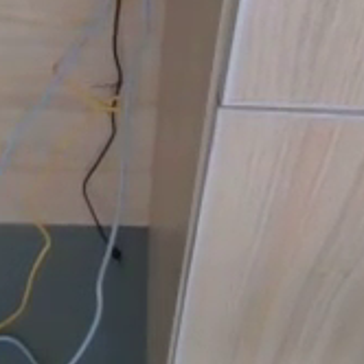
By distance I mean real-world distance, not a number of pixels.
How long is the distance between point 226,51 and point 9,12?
2.115ft

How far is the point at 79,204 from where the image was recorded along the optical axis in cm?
129.8

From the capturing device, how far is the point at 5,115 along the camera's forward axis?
3.694 feet

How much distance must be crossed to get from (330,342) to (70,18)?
557 mm

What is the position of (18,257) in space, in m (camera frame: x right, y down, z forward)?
(-0.280, 0.133, 1.296)

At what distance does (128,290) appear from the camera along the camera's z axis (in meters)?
1.27

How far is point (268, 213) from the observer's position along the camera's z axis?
20.33 inches

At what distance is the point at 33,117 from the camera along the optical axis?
3.705ft

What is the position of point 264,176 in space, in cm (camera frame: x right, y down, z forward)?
(5.5, -0.3, 48.5)

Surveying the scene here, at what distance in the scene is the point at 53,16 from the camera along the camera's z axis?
983 mm

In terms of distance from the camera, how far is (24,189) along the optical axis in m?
1.27

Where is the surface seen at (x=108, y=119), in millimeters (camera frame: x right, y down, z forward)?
(-110, -93, 1133)

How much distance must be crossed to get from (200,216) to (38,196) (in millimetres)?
803

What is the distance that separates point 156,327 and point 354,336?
30.1 cm

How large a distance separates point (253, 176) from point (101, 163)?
0.75 metres

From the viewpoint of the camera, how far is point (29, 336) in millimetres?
1216

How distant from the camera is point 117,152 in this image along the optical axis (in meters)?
1.19

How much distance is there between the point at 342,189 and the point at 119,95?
64.2cm
